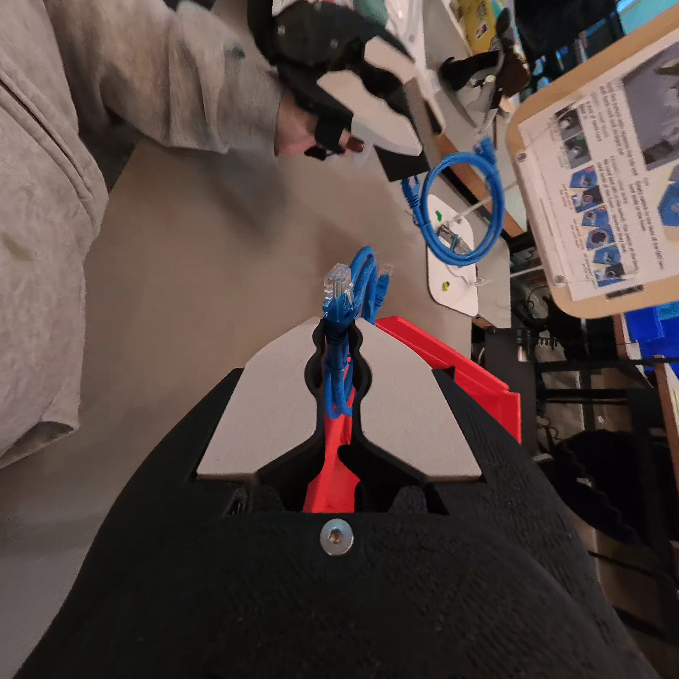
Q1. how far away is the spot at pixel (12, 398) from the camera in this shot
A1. ~128mm

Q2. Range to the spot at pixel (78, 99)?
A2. ~235mm

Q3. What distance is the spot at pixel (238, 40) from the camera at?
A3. ~349mm

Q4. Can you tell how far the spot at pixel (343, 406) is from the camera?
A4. ~155mm

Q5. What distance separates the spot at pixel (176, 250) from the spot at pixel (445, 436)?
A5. ~290mm

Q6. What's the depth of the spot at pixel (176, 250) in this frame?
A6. ~270mm

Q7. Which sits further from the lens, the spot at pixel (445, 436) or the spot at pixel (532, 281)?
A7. The spot at pixel (532, 281)

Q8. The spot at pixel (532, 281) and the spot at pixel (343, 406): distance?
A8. ~3185mm

